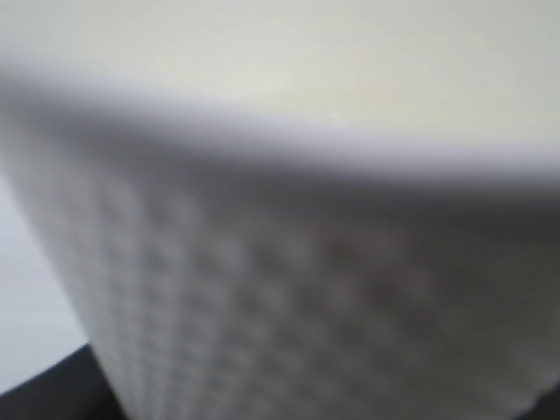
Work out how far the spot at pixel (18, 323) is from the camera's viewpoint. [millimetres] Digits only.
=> 254
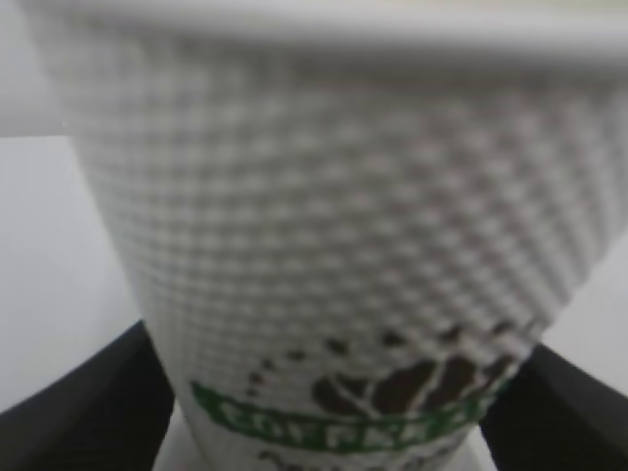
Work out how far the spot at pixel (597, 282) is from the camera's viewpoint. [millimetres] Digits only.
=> 179
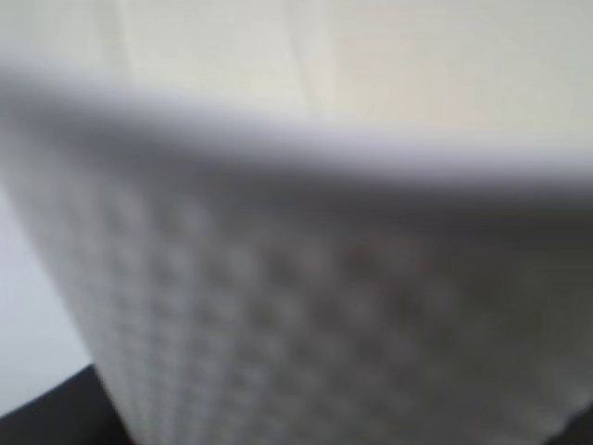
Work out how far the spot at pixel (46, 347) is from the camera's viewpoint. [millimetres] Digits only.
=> 263
